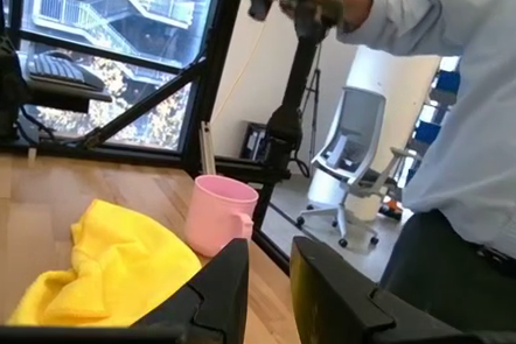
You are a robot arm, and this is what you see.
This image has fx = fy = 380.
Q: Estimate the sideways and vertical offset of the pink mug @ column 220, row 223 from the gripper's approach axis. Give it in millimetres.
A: It's 30 mm left and 150 mm down in the gripper's frame.
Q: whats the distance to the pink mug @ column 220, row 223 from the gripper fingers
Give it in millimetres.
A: My estimate: 368 mm.
